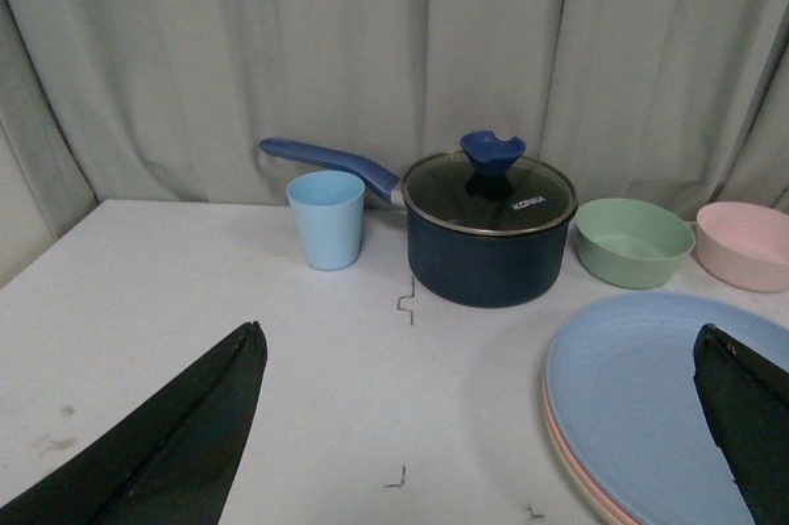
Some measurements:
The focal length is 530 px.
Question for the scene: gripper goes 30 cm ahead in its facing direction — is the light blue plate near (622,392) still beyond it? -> No.
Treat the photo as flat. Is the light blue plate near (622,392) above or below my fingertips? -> Below.
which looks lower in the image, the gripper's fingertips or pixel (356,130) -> The gripper's fingertips.
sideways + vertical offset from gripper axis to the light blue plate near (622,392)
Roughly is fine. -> 14 cm to the right, 25 cm down.
